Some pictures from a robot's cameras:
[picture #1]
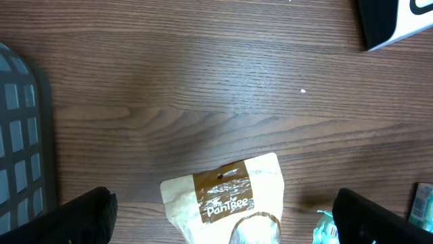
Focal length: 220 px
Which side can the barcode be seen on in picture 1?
Right.
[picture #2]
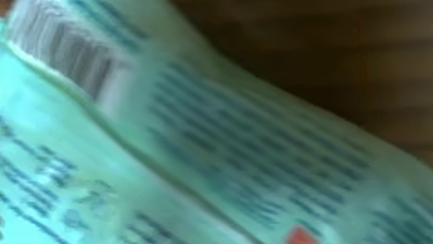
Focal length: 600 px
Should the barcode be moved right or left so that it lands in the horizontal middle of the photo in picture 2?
Right.
